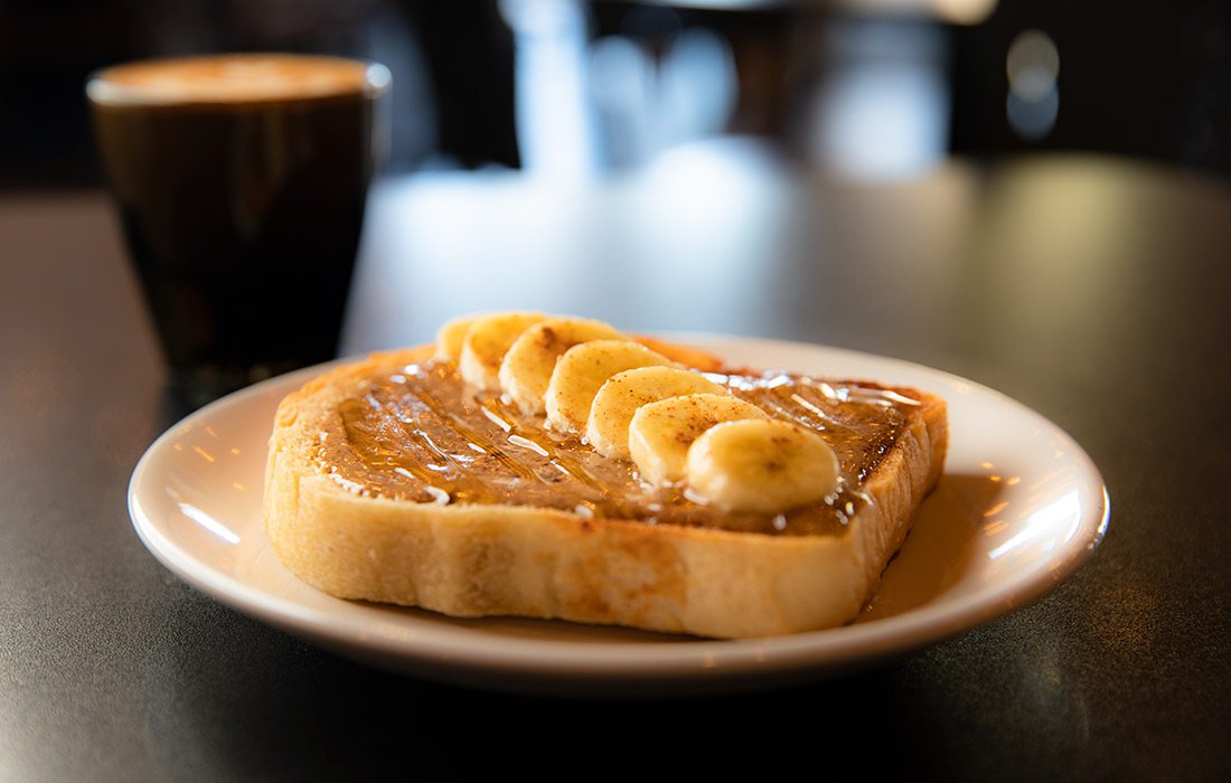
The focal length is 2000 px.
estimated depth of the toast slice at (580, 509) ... 37.6 cm
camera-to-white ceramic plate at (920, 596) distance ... 39.1 cm
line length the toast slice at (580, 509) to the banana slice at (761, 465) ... 3.5 cm
